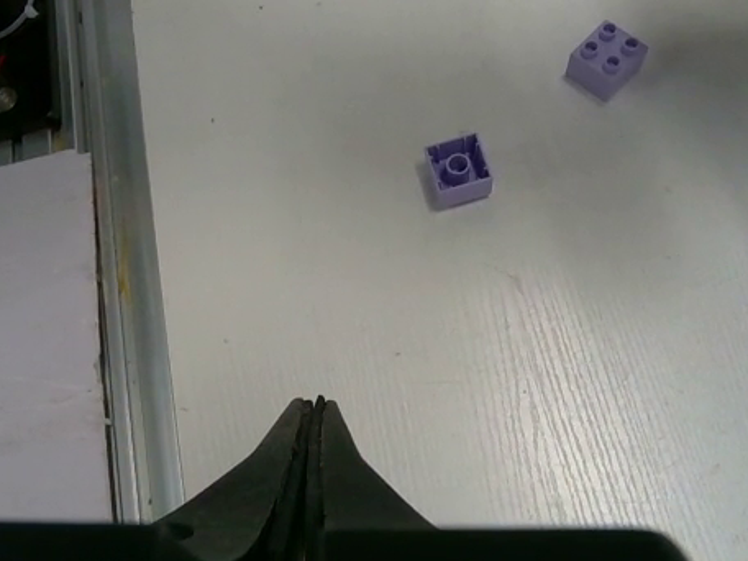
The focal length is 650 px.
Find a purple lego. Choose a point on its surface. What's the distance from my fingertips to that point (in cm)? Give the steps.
Where the fingertips would meet: pixel (314, 416), depth: about 14.9 cm
Purple lego: pixel (601, 64), depth: about 37.0 cm
Forward = object depth - fingertip depth = 37.0 - 14.9 = 22.1 cm
Right of the fingertips: about 15.7 cm
Down from the fingertips: about -17.9 cm
Total distance = sqrt(forward^2 + right^2 + down^2) = sqrt(22.1^2 + 15.7^2 + (-17.9)^2) = 32.5 cm
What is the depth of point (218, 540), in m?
0.07
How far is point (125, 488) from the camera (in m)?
0.37
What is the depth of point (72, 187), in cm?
42.5
